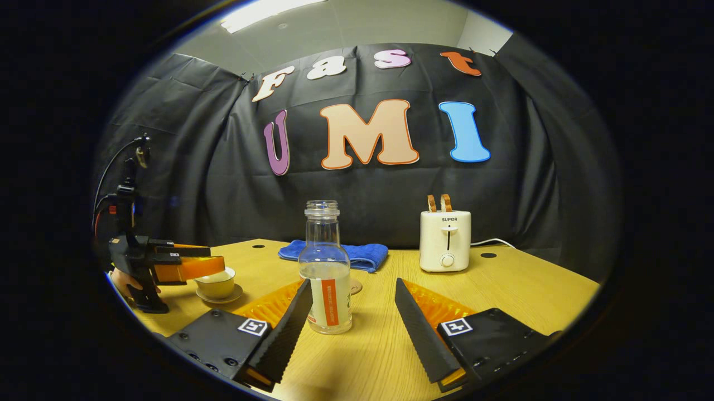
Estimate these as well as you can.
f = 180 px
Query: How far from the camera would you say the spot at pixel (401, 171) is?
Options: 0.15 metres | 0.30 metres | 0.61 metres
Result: 0.61 metres
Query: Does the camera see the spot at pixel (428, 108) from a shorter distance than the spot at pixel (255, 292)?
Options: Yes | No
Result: No
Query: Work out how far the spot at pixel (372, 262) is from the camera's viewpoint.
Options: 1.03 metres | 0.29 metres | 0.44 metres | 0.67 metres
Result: 0.44 metres
